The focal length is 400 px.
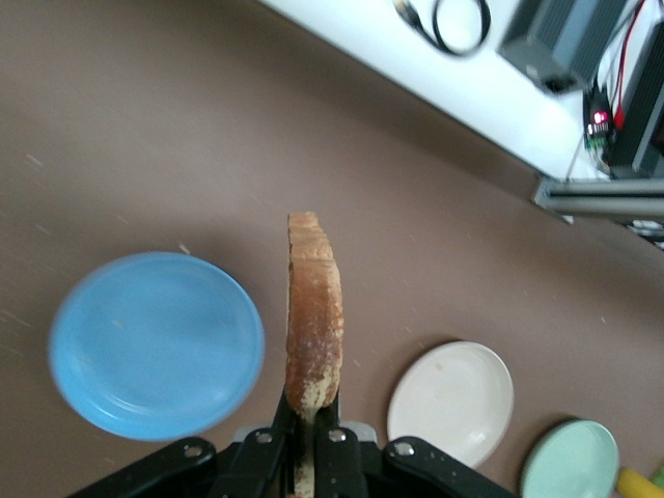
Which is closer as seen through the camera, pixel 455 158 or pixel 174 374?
pixel 174 374

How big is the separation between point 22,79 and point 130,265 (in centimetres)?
19.1

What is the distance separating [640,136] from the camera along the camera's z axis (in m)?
0.54

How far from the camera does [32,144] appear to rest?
14.66 inches

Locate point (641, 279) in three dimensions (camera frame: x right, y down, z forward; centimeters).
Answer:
(52.4, 4.5, 68.2)

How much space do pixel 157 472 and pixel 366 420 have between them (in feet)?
1.57

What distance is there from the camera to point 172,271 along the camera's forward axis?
41.5 cm

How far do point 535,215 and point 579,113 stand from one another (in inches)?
6.38

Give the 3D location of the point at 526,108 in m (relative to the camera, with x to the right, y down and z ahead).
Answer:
(0.264, -0.201, 0.552)

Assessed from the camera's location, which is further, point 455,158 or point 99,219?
point 455,158

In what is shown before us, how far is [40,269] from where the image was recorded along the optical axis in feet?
1.28

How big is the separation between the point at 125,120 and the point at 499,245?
1.609ft

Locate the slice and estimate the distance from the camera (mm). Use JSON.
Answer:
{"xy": [312, 323], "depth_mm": 133}

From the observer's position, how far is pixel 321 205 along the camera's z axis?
0.48 metres

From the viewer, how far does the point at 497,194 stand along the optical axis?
55.7 centimetres

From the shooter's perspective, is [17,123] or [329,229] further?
[329,229]

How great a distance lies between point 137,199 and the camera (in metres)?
0.41

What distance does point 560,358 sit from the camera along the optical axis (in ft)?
2.11
